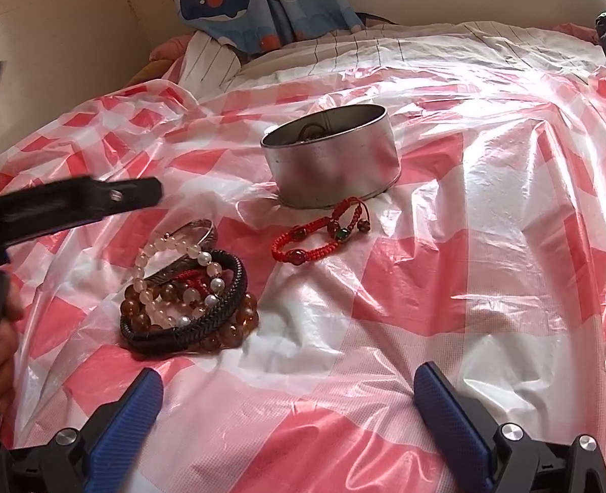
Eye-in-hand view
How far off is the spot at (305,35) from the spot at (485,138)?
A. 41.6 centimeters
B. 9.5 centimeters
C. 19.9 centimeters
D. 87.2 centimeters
D
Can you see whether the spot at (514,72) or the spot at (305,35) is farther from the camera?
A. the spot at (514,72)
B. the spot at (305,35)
B
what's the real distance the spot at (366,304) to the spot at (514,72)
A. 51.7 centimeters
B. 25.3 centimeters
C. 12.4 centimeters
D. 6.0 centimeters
A
